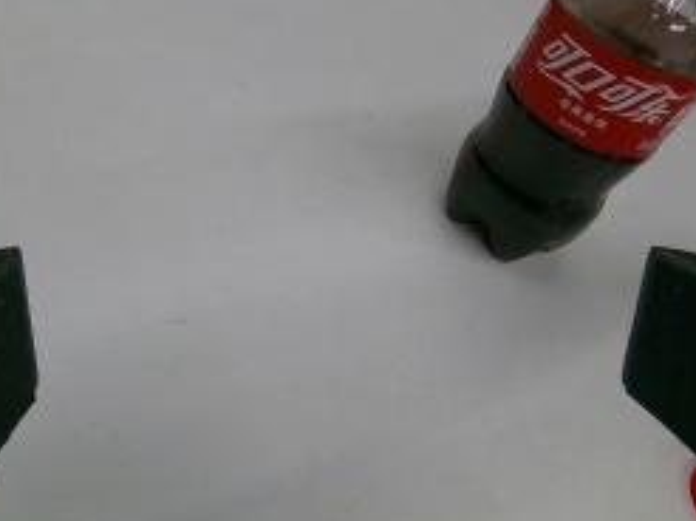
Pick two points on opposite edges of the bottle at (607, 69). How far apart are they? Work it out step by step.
True size: about 5.8 cm
Edges: (544, 12), (672, 127)
Size in the image = sqrt((672 - 544)^2 + (127 - 12)^2) = 172 px
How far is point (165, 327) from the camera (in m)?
0.20
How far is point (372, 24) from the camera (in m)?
0.36
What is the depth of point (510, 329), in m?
0.24
